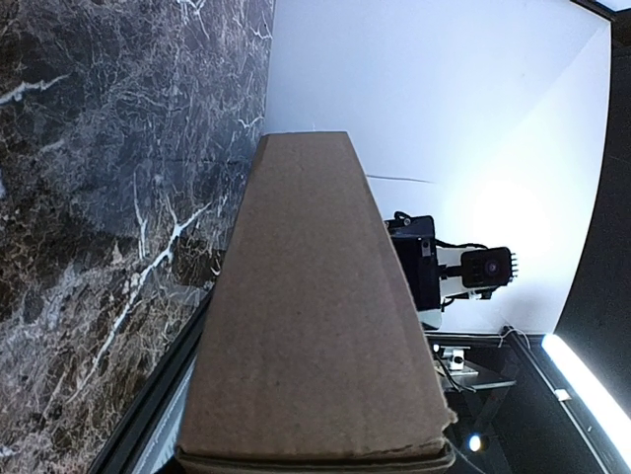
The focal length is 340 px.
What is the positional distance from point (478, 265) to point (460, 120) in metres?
0.555

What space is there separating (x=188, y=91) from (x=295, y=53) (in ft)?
1.634

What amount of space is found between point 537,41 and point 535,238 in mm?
530

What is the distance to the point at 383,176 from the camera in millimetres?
768

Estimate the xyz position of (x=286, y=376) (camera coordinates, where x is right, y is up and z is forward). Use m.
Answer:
(-0.004, -0.029, 0.068)

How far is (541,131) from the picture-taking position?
0.699 meters

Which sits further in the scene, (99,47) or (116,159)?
(116,159)

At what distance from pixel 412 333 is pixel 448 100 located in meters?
0.777

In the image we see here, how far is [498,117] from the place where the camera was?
0.701 metres

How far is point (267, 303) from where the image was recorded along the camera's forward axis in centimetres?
8.6

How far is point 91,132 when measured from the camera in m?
0.164

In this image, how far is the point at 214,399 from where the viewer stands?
0.062 m

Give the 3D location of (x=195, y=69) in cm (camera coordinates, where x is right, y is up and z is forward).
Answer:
(-11.1, 16.8, 29.7)

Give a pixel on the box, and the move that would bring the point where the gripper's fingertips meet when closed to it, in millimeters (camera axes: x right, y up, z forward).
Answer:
[315,326], offset (0, 33, -13)

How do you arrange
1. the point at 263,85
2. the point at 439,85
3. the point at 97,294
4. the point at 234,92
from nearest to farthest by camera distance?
the point at 97,294, the point at 234,92, the point at 263,85, the point at 439,85

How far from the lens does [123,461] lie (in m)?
0.064

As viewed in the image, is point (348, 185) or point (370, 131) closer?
point (348, 185)

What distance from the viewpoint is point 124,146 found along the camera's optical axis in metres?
0.204
